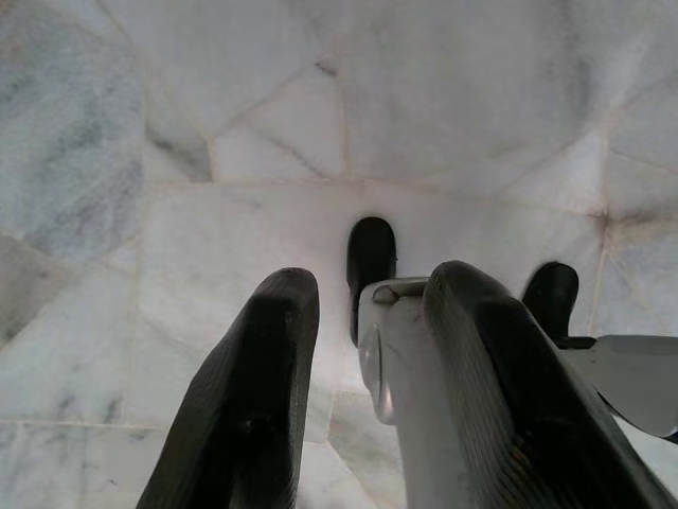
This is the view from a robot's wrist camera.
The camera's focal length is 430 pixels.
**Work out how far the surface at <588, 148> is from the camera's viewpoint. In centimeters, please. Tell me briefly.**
Maybe 64.9 centimeters.

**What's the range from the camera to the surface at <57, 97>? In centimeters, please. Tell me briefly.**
About 64.1 centimeters from the camera.

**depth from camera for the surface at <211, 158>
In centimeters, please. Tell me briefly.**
64.3 centimeters or so.

